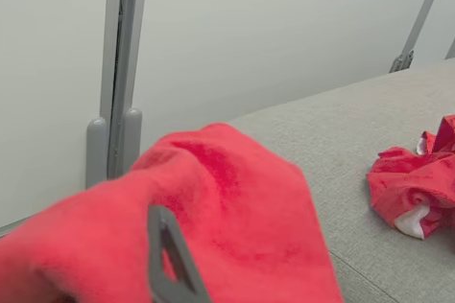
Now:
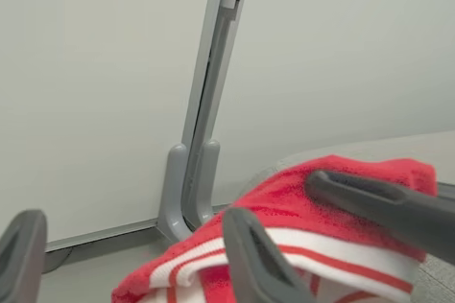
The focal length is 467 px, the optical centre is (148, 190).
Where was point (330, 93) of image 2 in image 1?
[252, 43]
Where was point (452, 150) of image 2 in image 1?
[369, 107]
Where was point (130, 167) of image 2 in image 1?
[45, 149]
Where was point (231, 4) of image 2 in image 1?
out of view
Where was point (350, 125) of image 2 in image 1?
[275, 73]
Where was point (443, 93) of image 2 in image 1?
[365, 29]
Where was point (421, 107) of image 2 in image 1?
[345, 46]
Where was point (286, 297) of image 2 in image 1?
on the gripper
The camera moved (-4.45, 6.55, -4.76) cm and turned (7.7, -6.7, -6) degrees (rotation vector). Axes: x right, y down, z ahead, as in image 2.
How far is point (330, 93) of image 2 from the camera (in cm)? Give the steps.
Match in image 1: (252, 43)
Lens distortion: small
Without the rotation = (252, 43) rotated by (-7.7, 6.7, 6) degrees = (319, 120)
Parallax in y = 120 − 93 = 27 px
Pixels from centre = 120 − 190 = -70 px
Depth = (focal length × move down − pixels from centre × move ahead) / parallax = (467 × 6.55 − (-70) × (-4.76)) / 27 = (3058.85 − 333.2) / 27 = 2725.65 / 27 = 101.0 cm
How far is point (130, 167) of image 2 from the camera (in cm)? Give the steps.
Match in image 1: (45, 149)
Lens distortion: small
Without the rotation = (45, 149) rotated by (-7.7, 6.7, 6) degrees = (103, 205)
Parallax in y = 205 − 167 = 38 px
Pixels from centre = 205 − 190 = 15 px
Depth = (focal length × move down − pixels from centre × move ahead) / parallax = (467 × 6.55 − 15 × (-4.76)) / 38 = (3058.85 − (-71.4)) / 38 = 3130.25 / 38 = 82.4 cm
